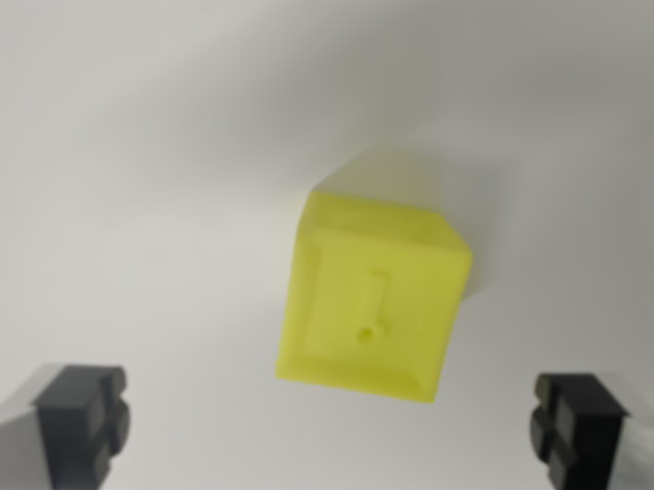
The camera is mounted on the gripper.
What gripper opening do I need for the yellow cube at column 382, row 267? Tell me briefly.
Somewhere near 53 mm.
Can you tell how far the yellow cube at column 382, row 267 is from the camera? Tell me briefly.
Roughly 158 mm from the viewpoint.
